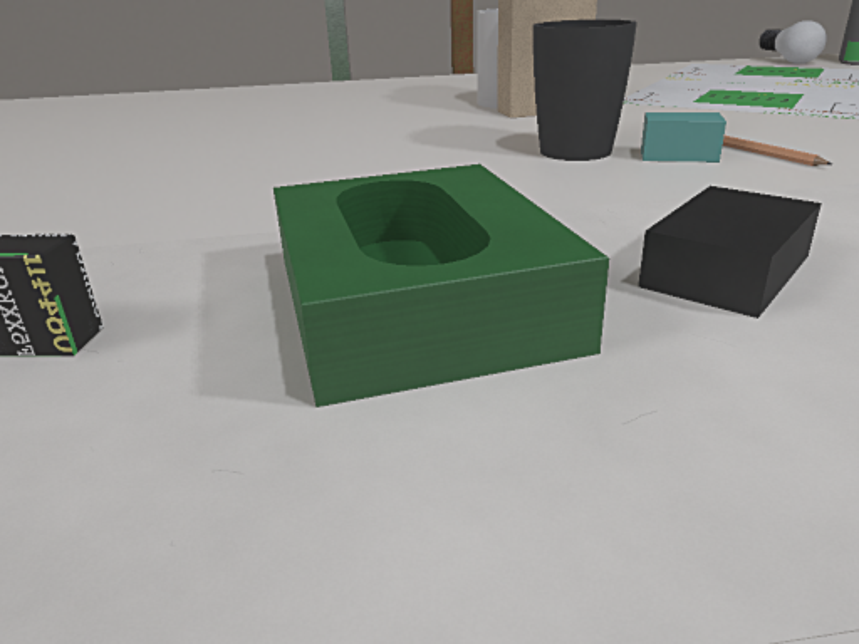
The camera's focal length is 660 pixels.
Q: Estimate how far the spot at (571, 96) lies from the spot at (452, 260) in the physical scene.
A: about 21.0 cm
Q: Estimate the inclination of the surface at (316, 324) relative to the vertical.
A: about 0°
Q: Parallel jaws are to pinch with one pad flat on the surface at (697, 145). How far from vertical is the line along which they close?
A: about 90°
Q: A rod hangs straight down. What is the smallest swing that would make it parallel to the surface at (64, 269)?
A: about 0°
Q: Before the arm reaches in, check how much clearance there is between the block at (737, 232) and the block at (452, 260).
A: about 4.2 cm
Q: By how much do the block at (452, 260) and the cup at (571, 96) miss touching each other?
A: about 15.2 cm
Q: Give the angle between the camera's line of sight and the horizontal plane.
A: about 28°
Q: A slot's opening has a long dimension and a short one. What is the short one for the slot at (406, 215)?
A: about 4.8 cm
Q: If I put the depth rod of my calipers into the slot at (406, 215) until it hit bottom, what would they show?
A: about 3.0 cm
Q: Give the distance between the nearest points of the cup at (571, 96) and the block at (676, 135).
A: about 1.7 cm
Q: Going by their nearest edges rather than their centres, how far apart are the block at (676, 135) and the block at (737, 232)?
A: about 14.4 cm
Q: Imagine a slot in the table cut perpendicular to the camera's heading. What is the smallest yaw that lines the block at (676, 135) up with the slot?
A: about 12°
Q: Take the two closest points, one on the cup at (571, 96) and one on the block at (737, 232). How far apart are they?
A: about 14.9 cm
